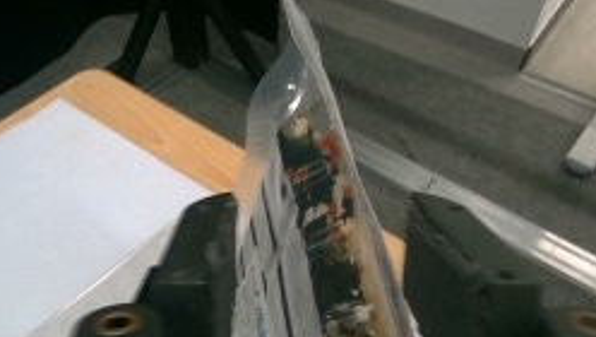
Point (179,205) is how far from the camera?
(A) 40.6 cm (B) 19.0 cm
A
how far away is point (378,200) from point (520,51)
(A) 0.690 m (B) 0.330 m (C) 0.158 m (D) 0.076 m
A
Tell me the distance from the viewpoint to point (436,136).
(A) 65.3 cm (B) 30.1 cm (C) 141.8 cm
C
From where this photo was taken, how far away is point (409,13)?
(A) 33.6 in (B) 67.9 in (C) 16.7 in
B
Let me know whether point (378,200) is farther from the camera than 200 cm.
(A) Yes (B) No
B
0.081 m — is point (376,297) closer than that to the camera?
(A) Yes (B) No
B
